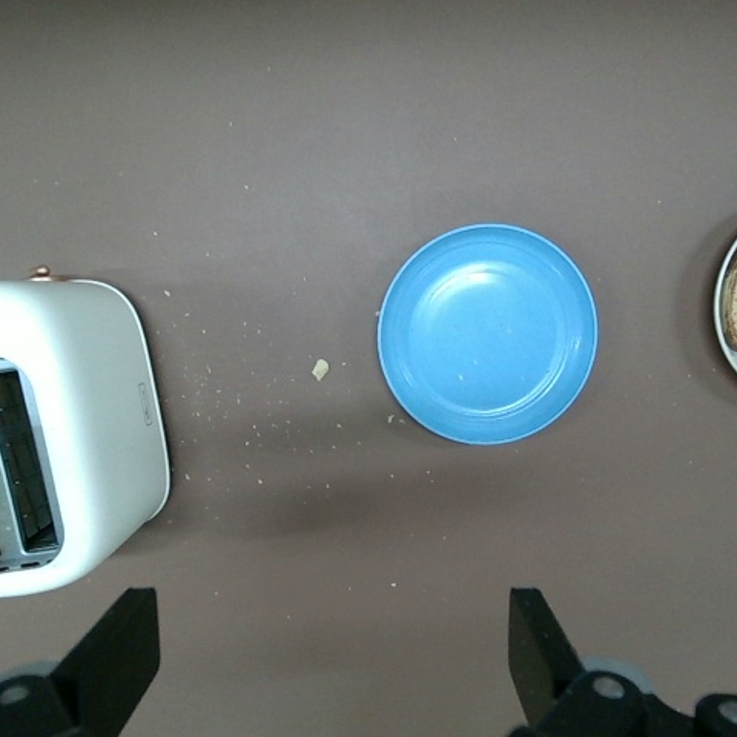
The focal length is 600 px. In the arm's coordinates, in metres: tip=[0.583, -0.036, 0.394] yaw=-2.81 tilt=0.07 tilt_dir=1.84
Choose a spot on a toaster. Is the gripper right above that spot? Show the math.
Toaster: pixel (42, 353)
Going straight down, the gripper lands at: (364, 375)
Offset right in the picture ≈ -0.211 m
Offset up in the picture ≈ 0.043 m
Picture right, in the arm's axes = (cos(yaw), sin(yaw)) = (cos(-2.81), sin(-2.81)) = (-0.946, -0.326)
Picture up, in the arm's axes = (-sin(yaw), cos(yaw)) = (0.326, -0.946)
Move = offset right × picture right + offset up × picture up = -0.211 × (-0.946, -0.326) + 0.043 × (0.326, -0.946) = (0.214, 0.028) m
New position = tip + move = (0.583, -0.036) + (0.214, 0.028) = (0.797, -0.008) m
Distance to move = √(0.214² + 0.028²) = 0.216 m
Lined up (within 0.02 m)? 0.216 ≥ 0.02, so no
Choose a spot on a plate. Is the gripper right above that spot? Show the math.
Plate: pixel (485, 315)
Going straight down, the gripper lands at: (364, 375)
Offset right in the picture ≈ 0.112 m
Offset up in the picture ≈ 0.053 m
Picture right, in the arm's axes = (cos(yaw), sin(yaw)) = (cos(-2.81), sin(-2.81)) = (-0.946, -0.326)
Picture up, in the arm's axes = (-sin(yaw), cos(yaw)) = (0.326, -0.946)
Move = offset right × picture right + offset up × picture up = 0.112 × (-0.946, -0.326) + 0.053 × (0.326, -0.946) = (-0.089, -0.087) m
New position = tip + move = (0.583, -0.036) + (-0.089, -0.087) = (0.494, -0.123) m
Distance to move = √((-0.089)² + (-0.087)²) = 0.124 m
Lined up (within 0.02 m)? 0.124 ≥ 0.02, so no
